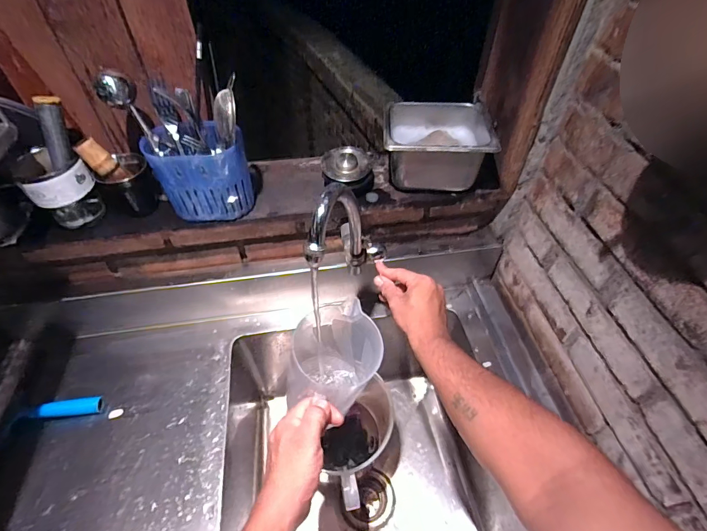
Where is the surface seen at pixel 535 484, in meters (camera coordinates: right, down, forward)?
(0.151, 0.182, 0.314)

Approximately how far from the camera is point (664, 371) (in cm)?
42.7

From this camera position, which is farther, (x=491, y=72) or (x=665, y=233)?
(x=491, y=72)

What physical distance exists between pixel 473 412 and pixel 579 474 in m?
0.106

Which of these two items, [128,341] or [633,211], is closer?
[633,211]

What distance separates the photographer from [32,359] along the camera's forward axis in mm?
688

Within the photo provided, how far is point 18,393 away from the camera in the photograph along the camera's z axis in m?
0.647

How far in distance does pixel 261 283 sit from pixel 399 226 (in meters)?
0.288

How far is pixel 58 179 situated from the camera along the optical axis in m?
0.524

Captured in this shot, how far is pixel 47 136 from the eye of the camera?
51.6 centimetres

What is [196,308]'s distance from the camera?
30.01 inches

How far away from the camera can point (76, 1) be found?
1.528 feet

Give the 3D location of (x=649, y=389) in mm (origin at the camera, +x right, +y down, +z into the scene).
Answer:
(353, 148, 450)

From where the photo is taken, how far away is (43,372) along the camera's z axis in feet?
2.231

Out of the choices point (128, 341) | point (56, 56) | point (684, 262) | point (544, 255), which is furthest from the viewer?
point (128, 341)

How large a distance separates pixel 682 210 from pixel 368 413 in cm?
65.2

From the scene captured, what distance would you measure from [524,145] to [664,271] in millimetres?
275

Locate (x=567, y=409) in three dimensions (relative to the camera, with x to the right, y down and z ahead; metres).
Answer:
(0.345, 0.233, 0.607)

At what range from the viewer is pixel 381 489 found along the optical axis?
818 millimetres

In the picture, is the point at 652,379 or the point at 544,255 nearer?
the point at 652,379

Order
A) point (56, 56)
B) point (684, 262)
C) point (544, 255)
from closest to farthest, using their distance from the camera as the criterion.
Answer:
point (684, 262) < point (56, 56) < point (544, 255)

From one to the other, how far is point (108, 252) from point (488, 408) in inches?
25.16

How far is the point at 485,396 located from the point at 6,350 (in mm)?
827
